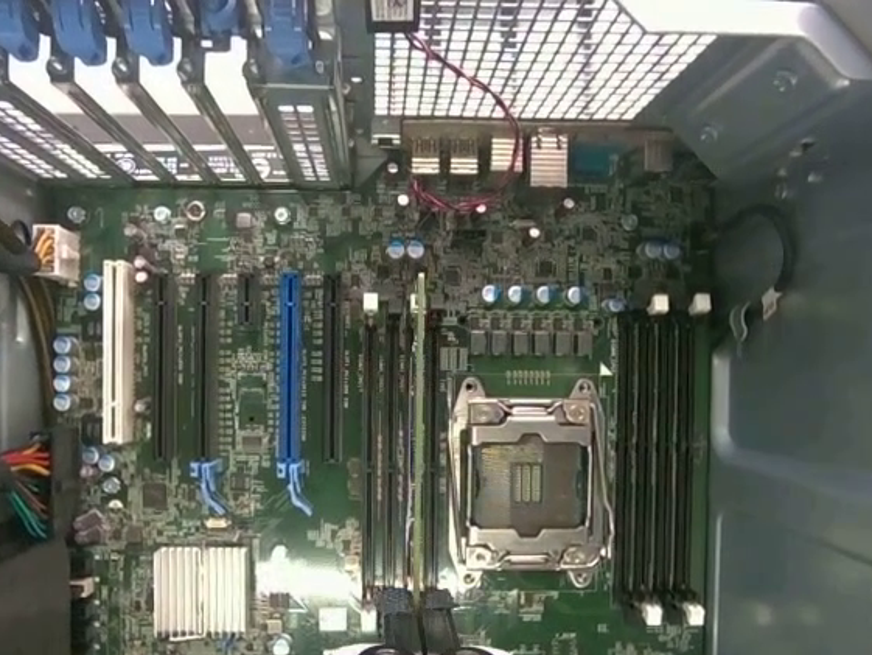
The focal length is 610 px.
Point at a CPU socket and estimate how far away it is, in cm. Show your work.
Location: (529, 465)
Endpoints: (530, 399), (530, 570)
Apparent size = 570 - 399 = 171 px
True size: about 8.3 cm
Distance from the camera = focal length * true size / apparent size = 610 * 8.3 / 171 = 29.6 cm
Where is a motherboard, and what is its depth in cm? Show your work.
Location: (339, 397)
Endpoints: (83, 455), (706, 428)
Apparent size = sqrt((706 - 83)^2 + (455 - 428)^2) = 624 px
True size: about 30.4 cm
Distance from the camera = focal length * true size / apparent size = 610 * 30.4 / 624 = 29.7 cm
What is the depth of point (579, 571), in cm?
30.2
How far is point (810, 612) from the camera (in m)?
0.23
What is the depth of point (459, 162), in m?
0.28
